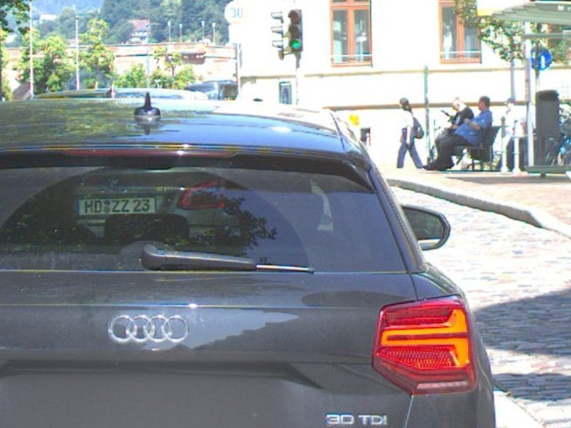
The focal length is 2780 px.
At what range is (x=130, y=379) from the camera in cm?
635

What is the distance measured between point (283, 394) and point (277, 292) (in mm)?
235

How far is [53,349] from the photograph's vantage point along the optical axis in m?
6.33

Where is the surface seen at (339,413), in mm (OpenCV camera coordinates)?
(126, 465, 6513)

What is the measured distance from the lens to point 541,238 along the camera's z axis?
25.5 meters

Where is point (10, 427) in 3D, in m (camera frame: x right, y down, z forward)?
(-0.62, 0.48, 6.30)

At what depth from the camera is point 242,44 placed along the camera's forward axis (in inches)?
2703

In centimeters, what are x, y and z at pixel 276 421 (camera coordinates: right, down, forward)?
(-2, 49, 656)

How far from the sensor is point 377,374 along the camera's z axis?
6423mm

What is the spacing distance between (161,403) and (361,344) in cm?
48

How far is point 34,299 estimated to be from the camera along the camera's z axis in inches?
253

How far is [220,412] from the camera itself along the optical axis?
21.5 feet

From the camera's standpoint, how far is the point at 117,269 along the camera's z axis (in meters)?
6.78

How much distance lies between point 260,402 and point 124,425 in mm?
319

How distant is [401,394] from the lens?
6.46 meters
